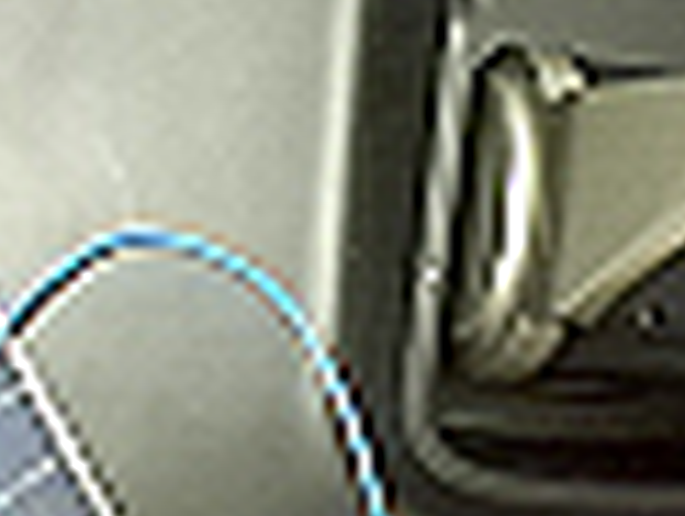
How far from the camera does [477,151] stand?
1.213 feet

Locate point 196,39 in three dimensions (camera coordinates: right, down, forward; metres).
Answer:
(-0.052, -0.081, 0.398)

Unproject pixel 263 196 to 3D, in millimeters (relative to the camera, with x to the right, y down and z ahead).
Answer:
(-28, -23, 396)

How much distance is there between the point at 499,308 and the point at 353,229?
3.17 inches

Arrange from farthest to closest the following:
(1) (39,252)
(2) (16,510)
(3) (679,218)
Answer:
(2) (16,510) → (1) (39,252) → (3) (679,218)

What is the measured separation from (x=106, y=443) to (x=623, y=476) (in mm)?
203

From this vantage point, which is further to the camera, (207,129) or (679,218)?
(207,129)

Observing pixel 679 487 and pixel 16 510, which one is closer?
pixel 679 487

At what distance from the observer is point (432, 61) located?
396 mm

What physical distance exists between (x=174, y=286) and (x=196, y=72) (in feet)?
0.265

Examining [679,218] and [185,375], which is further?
[185,375]

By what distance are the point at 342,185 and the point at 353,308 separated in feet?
0.158

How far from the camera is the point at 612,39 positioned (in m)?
0.471

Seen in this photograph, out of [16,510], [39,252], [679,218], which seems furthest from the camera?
[16,510]

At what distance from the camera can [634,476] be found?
0.405 meters

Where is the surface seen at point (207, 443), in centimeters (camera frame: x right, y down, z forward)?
(-4.9, 6.9, 38.4)

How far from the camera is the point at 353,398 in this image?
393mm

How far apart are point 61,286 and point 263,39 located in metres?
0.119

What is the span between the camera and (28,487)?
2.306ft

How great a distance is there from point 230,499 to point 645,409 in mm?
195

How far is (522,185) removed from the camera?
1.071ft

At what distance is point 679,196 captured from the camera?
9.74 inches

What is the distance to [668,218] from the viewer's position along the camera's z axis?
252 mm
